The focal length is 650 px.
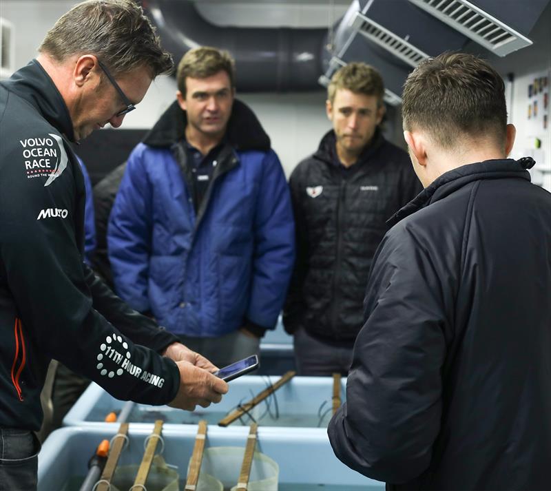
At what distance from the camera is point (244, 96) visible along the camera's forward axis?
16.4ft

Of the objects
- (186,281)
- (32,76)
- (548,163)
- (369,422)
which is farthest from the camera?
(186,281)

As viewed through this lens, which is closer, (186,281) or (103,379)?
(103,379)

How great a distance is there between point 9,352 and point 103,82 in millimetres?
613

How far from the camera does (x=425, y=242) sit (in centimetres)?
109

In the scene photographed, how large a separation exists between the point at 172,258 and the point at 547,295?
1764 millimetres

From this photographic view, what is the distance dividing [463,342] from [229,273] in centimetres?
162

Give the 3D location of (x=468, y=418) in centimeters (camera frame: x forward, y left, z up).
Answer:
(110, -33, -29)

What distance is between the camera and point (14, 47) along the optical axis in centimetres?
488

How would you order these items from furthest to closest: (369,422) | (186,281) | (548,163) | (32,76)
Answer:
1. (186,281)
2. (548,163)
3. (32,76)
4. (369,422)

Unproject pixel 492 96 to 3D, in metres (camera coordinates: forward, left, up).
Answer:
(1.18, -0.39, 0.27)

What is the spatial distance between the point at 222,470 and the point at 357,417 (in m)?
0.92

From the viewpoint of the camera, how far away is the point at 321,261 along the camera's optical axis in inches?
109

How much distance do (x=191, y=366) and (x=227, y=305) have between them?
965mm

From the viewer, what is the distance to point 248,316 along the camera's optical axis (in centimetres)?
271

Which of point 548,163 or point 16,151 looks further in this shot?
point 548,163

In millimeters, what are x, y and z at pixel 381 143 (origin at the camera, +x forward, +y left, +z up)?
(2855, -464, 448)

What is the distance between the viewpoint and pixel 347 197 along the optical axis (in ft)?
9.04

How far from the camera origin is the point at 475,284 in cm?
107

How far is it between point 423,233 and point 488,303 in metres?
0.16

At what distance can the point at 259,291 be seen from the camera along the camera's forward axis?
269 cm

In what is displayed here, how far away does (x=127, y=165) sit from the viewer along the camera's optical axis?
9.07ft
